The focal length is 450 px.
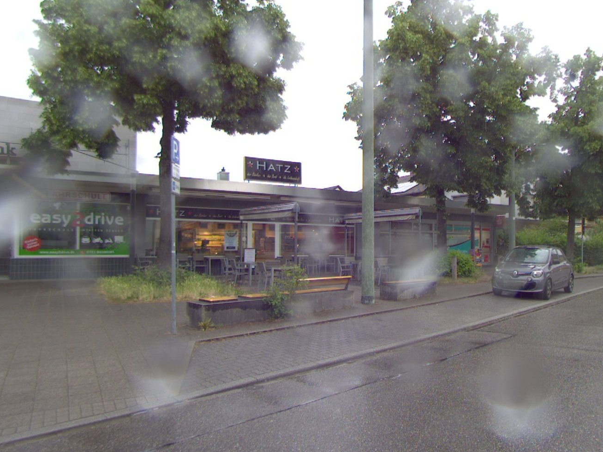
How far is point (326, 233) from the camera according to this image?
26.7m

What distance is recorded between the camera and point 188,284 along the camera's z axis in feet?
42.3

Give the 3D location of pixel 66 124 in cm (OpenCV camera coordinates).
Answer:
(-574, -239, 1177)

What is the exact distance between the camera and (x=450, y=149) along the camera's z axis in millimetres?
18419

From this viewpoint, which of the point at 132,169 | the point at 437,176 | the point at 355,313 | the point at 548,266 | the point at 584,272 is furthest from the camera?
the point at 584,272

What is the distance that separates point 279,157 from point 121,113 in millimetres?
9323

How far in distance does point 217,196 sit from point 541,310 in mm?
14499

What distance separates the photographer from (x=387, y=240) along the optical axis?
2529 centimetres

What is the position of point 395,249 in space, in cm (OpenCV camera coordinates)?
(541, 132, 2564)

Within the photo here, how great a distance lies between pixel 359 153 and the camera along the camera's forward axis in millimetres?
11568

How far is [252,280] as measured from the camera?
16569 mm

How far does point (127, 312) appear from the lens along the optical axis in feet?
31.4

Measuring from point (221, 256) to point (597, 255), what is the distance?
94.9 ft

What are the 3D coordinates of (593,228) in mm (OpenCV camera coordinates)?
(25384, 175, 37487)

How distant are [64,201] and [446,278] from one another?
56.1 ft

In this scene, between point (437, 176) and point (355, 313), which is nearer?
point (355, 313)

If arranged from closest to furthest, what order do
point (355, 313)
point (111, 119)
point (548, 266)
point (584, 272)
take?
1. point (355, 313)
2. point (548, 266)
3. point (111, 119)
4. point (584, 272)

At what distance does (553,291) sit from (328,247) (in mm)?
13982

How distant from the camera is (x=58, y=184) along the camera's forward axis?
1797 cm

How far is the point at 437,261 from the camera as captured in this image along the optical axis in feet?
61.6

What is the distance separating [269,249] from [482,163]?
40.4ft

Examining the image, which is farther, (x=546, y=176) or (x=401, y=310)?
(x=546, y=176)

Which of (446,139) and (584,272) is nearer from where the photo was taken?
(446,139)
